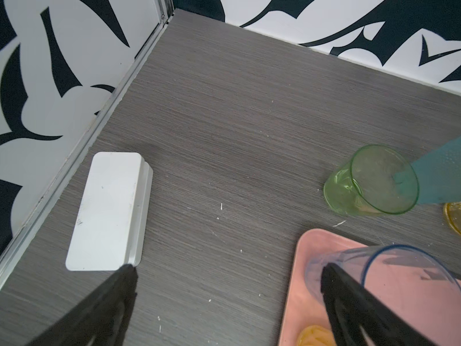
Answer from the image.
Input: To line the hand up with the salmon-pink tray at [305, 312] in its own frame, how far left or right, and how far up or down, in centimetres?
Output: 10.7 cm right; 19.6 cm down
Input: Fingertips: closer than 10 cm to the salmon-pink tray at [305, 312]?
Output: No
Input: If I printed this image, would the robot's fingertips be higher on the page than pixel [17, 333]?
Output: Yes
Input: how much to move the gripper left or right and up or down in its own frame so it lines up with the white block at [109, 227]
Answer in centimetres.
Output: 14.3 cm left; 8.3 cm down
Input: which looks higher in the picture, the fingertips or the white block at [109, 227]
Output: The white block at [109, 227]
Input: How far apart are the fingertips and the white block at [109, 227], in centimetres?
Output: Around 20.5 cm
